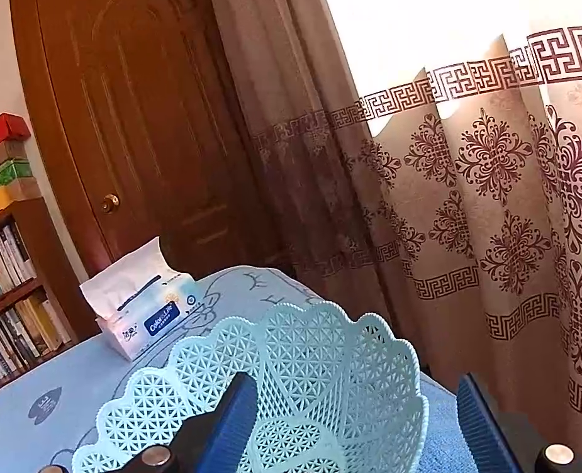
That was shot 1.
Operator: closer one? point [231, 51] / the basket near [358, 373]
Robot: basket near [358, 373]
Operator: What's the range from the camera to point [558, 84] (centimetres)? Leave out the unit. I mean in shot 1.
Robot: 26.2
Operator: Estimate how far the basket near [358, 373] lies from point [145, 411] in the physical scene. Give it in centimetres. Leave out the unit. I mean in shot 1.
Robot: 15.6
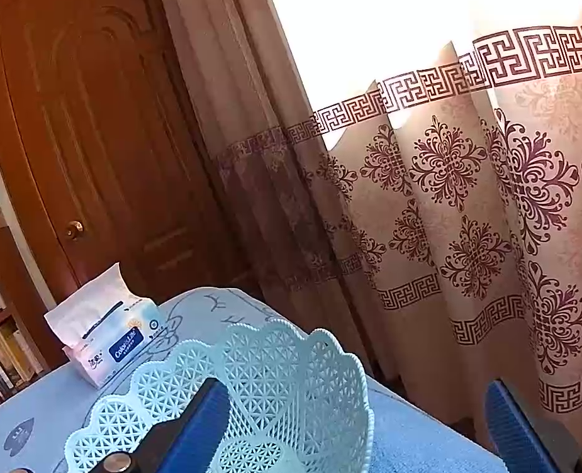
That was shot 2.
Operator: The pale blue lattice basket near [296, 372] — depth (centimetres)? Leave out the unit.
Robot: 23.9
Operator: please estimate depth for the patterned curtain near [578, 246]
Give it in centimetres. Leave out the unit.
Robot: 30.2
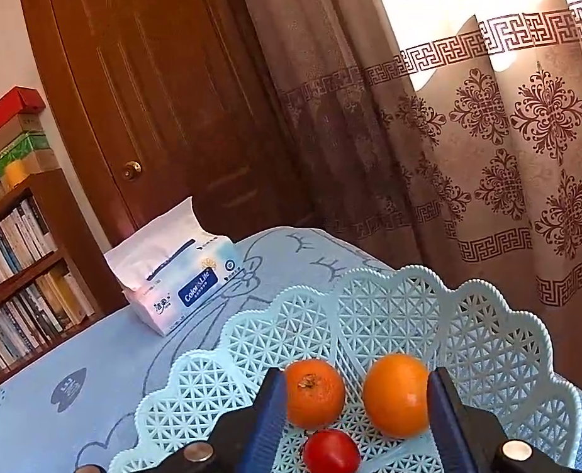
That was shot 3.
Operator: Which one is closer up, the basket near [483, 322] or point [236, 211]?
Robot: basket near [483, 322]
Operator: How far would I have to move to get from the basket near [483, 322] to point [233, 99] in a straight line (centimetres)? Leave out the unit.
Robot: 130.3
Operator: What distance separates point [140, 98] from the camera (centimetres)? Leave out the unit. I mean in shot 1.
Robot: 130.4
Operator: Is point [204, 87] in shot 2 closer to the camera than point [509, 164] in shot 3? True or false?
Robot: false
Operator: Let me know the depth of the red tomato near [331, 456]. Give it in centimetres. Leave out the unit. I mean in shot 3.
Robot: 15.3
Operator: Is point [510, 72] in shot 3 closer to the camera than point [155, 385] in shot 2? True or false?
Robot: false
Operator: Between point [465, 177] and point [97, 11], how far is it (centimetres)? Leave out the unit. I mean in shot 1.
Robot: 147.5
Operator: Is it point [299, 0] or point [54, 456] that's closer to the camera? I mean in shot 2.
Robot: point [54, 456]
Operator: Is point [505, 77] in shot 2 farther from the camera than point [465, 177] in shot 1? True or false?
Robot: false
